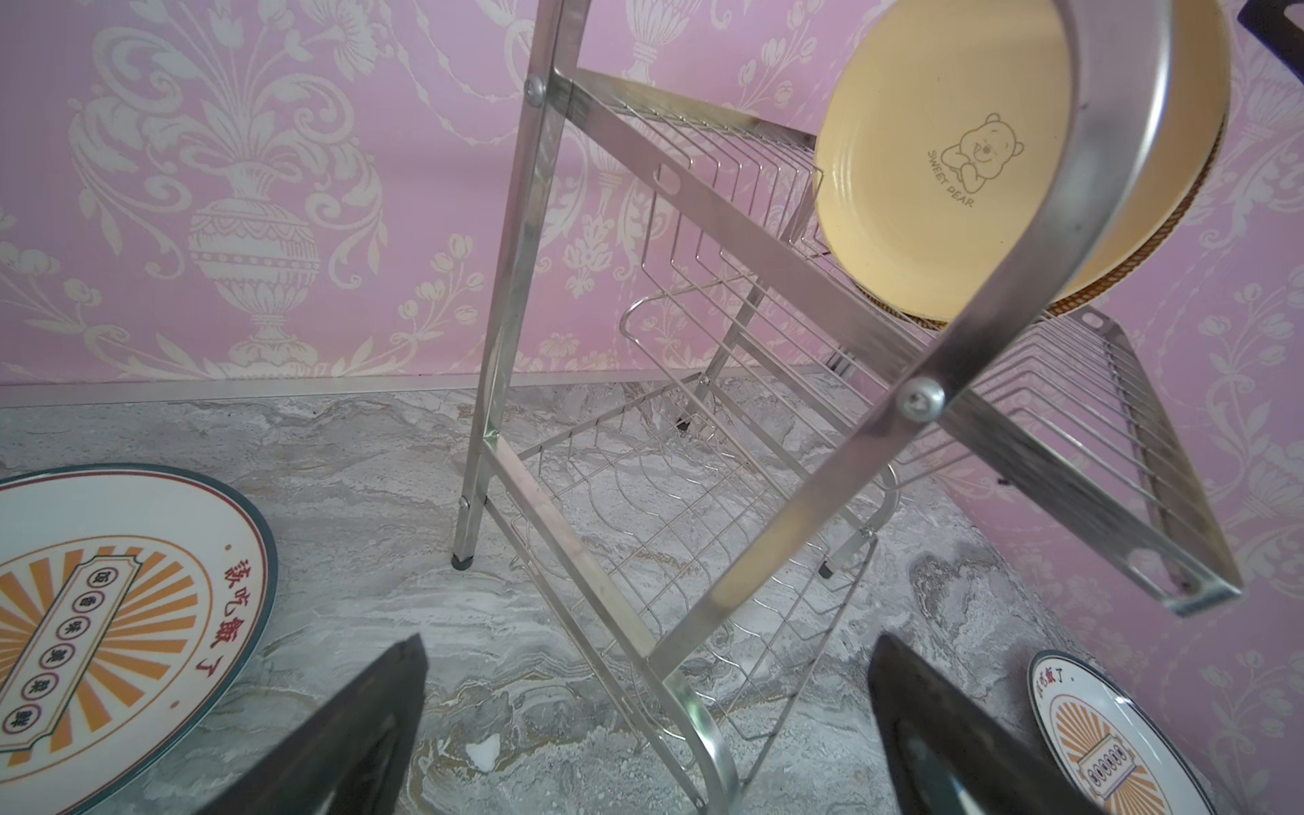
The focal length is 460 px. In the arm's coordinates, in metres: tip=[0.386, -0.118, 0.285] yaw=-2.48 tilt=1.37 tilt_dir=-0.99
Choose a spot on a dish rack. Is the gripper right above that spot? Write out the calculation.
Dish rack: pixel (690, 521)
Going straight down, the gripper lands: below the image
Error right in the image ~ 0.158 m
Error up in the image ~ 0.262 m
Image right, in the arm's axes = (cos(yaw), sin(yaw)) = (cos(-2.48), sin(-2.48)) = (-0.789, -0.614)
Image up, in the arm's axes = (-sin(yaw), cos(yaw)) = (0.614, -0.789)
Move = error right * image right + error up * image up = 0.158 * (-0.789, -0.614) + 0.262 * (0.614, -0.789) = (0.036, -0.304) m
Target = tip + move = (0.386, -0.118) + (0.036, -0.304) = (0.422, -0.422) m
Distance to move = sqrt(0.036**2 + (-0.304)**2) = 0.306 m
Lined up (within 0.02 m)? 0.306 >= 0.02, so no
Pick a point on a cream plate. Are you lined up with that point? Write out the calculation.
Cream plate: pixel (138, 553)
Going straight down, the gripper lands: below the image
Error right in the image ~ -0.245 m
Error up in the image ~ 0.128 m
Image right, in the arm's axes = (cos(yaw), sin(yaw)) = (cos(-2.48), sin(-2.48)) = (-0.789, -0.614)
Image up, in the arm's axes = (-sin(yaw), cos(yaw)) = (0.614, -0.789)
Move = error right * image right + error up * image up = -0.245 * (-0.789, -0.614) + 0.128 * (0.614, -0.789) = (0.272, 0.049) m
Target = tip + move = (0.386, -0.118) + (0.272, 0.049) = (0.658, -0.069) m
Distance to move = sqrt(0.272**2 + 0.049**2) = 0.276 m
Lined up (within 0.02 m)? 0.276 >= 0.02, so no
